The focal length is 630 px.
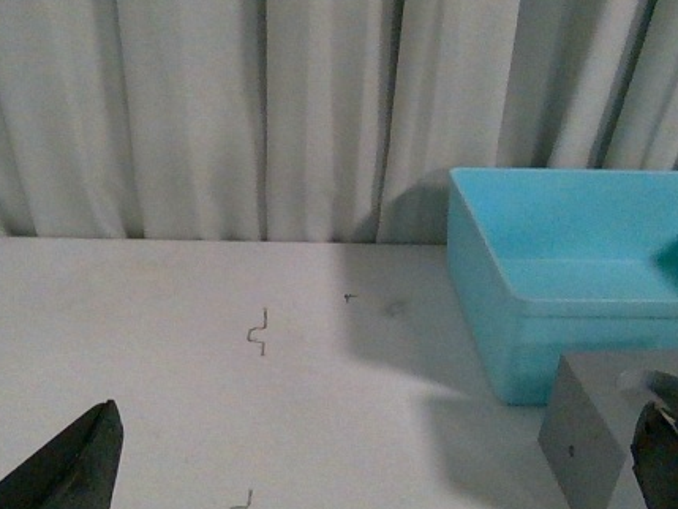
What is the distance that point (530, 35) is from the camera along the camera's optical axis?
0.597 metres

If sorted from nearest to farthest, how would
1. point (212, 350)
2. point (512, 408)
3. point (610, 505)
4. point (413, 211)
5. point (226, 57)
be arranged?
point (610, 505) < point (512, 408) < point (212, 350) < point (226, 57) < point (413, 211)

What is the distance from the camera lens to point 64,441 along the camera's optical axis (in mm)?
84

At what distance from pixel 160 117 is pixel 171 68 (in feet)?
0.164

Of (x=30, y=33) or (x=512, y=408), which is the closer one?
(x=512, y=408)

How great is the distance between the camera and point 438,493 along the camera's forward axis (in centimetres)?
40.9

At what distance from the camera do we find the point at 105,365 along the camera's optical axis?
507mm

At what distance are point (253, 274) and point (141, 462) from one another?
249mm

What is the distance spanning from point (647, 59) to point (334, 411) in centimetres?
43.2

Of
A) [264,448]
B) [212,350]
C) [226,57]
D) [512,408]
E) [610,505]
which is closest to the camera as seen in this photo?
[610,505]

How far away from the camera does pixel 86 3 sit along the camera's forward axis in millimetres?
551

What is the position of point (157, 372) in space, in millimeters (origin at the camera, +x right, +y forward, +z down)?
(-148, 502, 96)

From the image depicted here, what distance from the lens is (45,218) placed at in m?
0.659

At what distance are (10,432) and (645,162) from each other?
24.60 inches

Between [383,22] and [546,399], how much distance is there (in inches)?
13.76

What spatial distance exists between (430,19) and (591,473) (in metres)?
0.386

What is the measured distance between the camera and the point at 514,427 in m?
0.466

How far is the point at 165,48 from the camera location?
564mm

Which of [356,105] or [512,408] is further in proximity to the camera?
[356,105]

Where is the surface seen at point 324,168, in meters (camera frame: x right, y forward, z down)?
(-0.015, 0.640, -0.086)

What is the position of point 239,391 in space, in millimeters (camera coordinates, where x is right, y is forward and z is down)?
(-78, 488, 107)

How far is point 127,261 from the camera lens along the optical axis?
645 millimetres

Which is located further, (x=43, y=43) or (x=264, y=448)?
(x=43, y=43)
